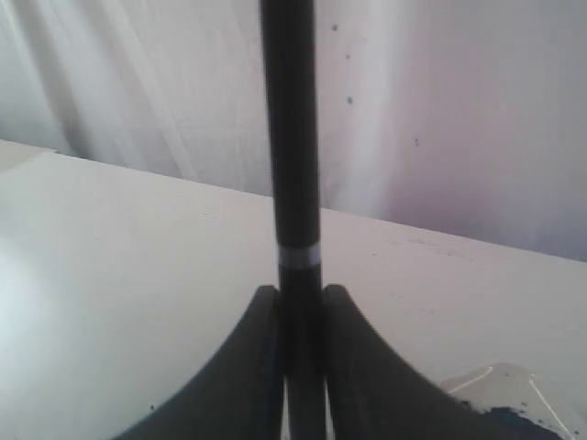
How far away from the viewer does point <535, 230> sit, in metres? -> Somewhere near 0.616 m.
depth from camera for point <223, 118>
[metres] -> Somewhere near 0.879 m.
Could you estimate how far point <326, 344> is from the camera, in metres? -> That's 0.103 m.
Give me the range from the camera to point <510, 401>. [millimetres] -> That's 391 mm.
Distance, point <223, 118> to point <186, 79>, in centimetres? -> Best guess: 10.4 cm.
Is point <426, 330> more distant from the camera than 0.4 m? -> yes
